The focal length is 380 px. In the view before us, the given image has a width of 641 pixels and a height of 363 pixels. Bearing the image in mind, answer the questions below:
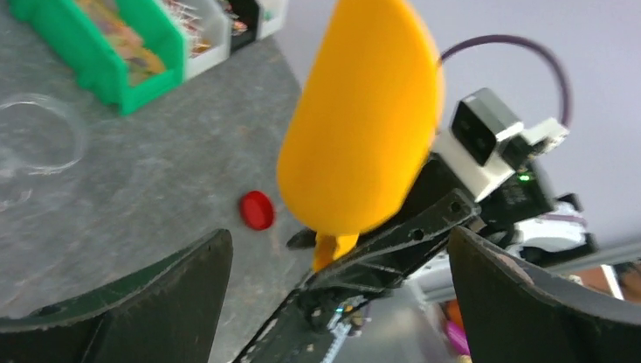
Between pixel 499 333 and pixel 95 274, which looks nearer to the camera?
pixel 499 333

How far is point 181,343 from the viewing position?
0.101 m

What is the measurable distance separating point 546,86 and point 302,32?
521 mm

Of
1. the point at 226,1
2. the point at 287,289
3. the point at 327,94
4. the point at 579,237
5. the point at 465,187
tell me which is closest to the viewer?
the point at 327,94

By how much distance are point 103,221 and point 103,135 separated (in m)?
0.108

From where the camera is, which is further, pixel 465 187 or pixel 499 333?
pixel 465 187

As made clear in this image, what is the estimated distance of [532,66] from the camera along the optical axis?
0.689 meters

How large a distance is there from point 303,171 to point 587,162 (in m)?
0.774

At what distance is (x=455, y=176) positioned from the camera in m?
0.273

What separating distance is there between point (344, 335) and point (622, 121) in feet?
2.105

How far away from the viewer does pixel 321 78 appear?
13.0cm

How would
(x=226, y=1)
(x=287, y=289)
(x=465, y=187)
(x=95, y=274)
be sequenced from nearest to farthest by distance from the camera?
1. (x=465, y=187)
2. (x=95, y=274)
3. (x=287, y=289)
4. (x=226, y=1)

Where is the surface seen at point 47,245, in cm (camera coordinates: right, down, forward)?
(-26.5, 6.2, 38.0)

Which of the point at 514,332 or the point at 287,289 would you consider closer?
the point at 514,332

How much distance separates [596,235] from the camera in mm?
745

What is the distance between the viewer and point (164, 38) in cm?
51.8

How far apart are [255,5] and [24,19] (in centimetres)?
36.7

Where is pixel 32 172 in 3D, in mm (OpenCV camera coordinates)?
(-289, -9, 394)

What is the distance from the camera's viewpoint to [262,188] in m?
0.645

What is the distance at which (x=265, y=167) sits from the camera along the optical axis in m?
0.670

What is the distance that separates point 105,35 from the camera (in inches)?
19.18

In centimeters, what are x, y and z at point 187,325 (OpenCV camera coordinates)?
(-3.7, 4.0, 10.6)

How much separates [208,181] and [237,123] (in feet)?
0.458
